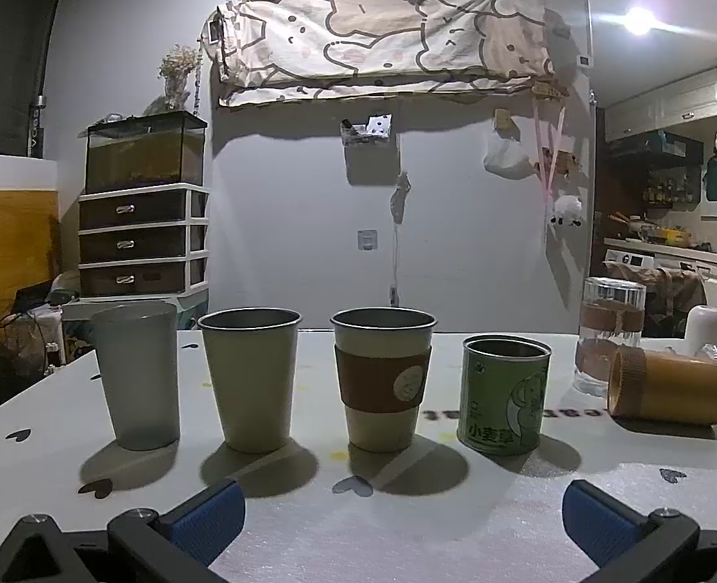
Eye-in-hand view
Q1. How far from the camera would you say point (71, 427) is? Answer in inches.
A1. 15.6

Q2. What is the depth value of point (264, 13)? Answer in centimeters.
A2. 124.1

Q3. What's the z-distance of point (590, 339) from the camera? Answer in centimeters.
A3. 48.7

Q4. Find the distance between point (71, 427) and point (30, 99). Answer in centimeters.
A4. 141.6

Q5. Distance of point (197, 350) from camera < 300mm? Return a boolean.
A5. false

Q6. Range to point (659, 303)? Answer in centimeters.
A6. 129.5

